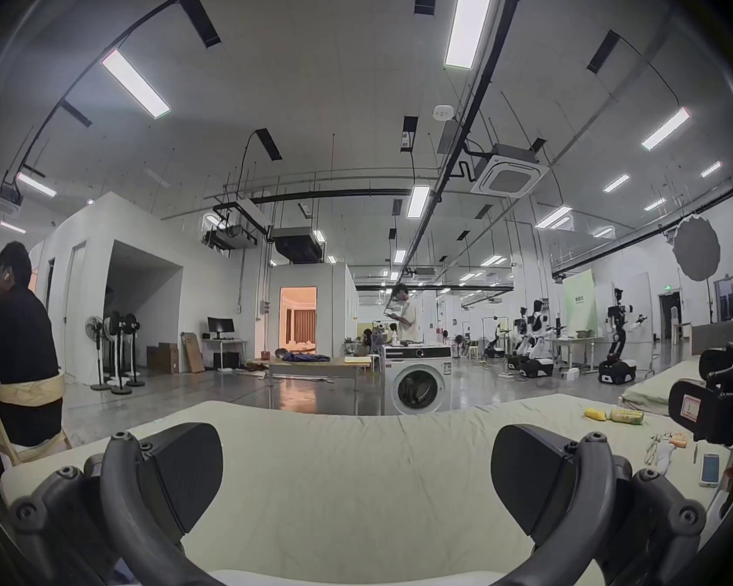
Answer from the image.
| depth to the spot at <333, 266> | 740 cm |
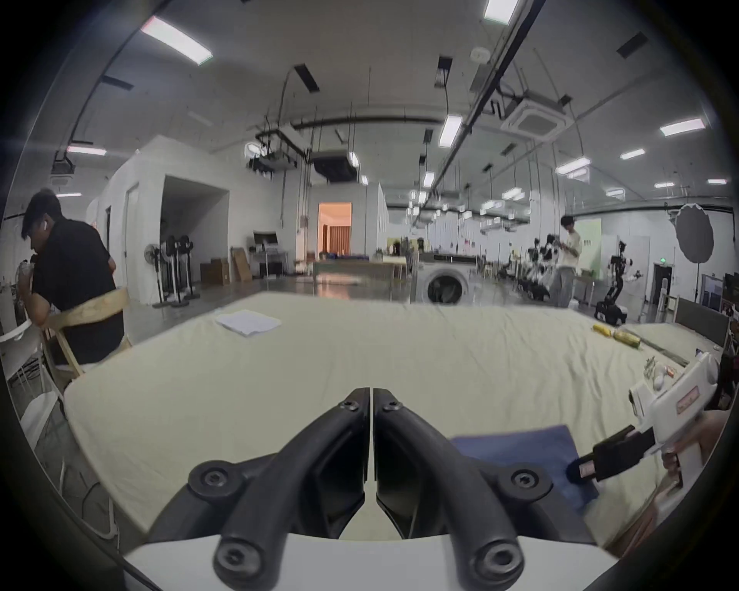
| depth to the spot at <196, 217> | 436 cm |
